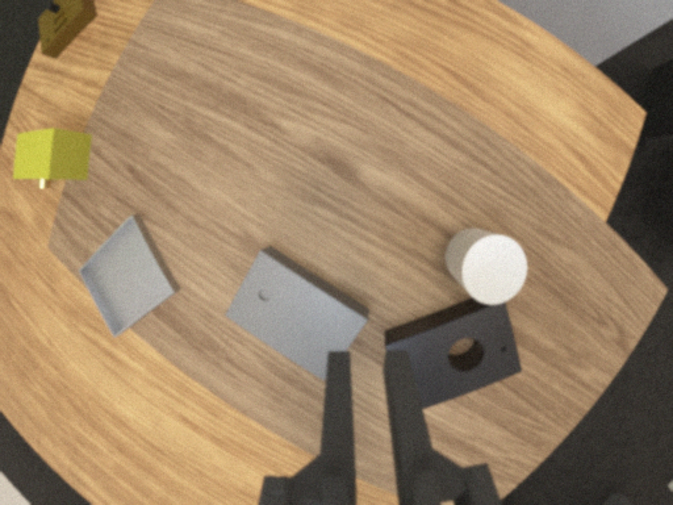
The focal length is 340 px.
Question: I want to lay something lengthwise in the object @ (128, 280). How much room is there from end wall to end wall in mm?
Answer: Roughly 107 mm

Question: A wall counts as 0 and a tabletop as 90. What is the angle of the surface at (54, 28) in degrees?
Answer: Roughly 87°

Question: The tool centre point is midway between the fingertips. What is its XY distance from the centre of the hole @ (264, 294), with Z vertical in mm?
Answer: Roughly 89 mm

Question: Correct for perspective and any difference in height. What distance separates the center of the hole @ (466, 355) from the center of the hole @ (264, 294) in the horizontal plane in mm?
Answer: Roughly 168 mm

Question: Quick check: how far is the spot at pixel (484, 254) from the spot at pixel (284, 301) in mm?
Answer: Roughly 155 mm

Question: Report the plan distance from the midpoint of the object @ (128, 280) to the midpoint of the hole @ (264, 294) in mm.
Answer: Roughly 170 mm

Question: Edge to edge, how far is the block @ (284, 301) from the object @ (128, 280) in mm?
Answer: Roughly 62 mm

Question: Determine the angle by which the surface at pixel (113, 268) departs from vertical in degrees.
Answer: Roughly 90°

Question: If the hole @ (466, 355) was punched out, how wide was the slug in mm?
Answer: Roughly 30 mm

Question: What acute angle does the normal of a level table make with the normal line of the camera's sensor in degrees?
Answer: Roughly 11°

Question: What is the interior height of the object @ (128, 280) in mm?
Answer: Roughly 11 mm

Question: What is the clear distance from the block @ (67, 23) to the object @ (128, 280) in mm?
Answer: Roughly 277 mm

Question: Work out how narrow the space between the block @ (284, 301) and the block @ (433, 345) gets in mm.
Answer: Roughly 21 mm

